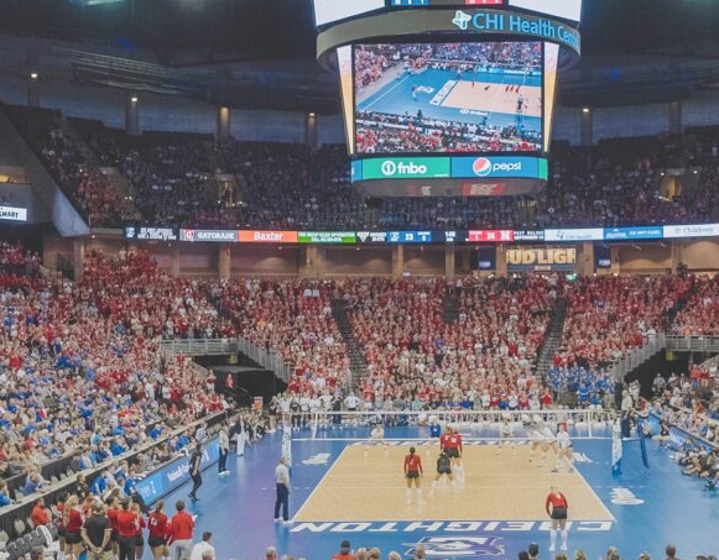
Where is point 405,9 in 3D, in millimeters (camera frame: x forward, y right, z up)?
(22880, 1162, 6629)

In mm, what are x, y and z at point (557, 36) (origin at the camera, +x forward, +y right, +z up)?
(23766, 5139, 6293)

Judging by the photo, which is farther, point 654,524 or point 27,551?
point 654,524

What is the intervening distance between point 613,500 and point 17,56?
39.9m

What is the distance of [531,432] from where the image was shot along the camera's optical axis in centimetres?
3400

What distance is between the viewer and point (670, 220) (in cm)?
4688

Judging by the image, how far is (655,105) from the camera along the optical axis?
55543mm

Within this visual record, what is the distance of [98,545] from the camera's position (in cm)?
1651

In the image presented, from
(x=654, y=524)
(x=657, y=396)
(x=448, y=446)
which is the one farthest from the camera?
(x=657, y=396)

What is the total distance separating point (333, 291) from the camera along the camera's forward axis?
163 ft

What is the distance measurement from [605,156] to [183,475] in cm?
3585

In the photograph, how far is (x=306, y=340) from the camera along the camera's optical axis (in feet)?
146

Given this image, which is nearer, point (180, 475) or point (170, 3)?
point (180, 475)

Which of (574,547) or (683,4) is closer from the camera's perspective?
(574,547)

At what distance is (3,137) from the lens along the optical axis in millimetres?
48105

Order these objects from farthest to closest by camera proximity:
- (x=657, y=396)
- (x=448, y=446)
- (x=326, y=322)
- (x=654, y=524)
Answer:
(x=326, y=322)
(x=657, y=396)
(x=448, y=446)
(x=654, y=524)

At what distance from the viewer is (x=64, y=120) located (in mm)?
50429

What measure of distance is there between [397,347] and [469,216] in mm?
10454

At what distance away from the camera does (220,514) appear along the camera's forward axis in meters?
22.2

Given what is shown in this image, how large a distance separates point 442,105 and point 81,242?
28.3 metres

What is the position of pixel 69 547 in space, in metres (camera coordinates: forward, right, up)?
(16.70, -5.01, -4.67)

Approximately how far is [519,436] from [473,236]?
17543 mm

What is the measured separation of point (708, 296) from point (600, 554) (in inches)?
1142
